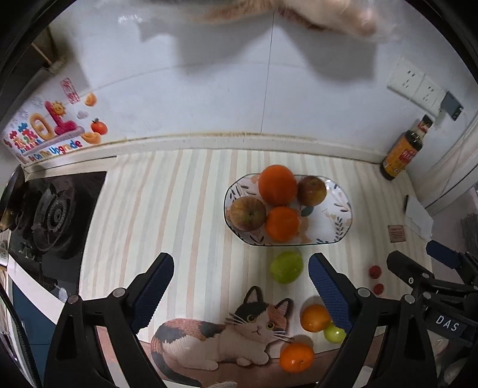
the orange at (x=277, y=184) span across:
7.4 centimetres
the brownish apple at (x=248, y=213) vs the plate nearer:
the brownish apple
true width of the brownish apple at (x=248, y=213):
6.4 centimetres
distance from camera to the orange at (x=277, y=184):
32.3 centimetres
the brownish apple at (x=248, y=213)–the plate at (x=326, y=223) distance:
18.1 centimetres
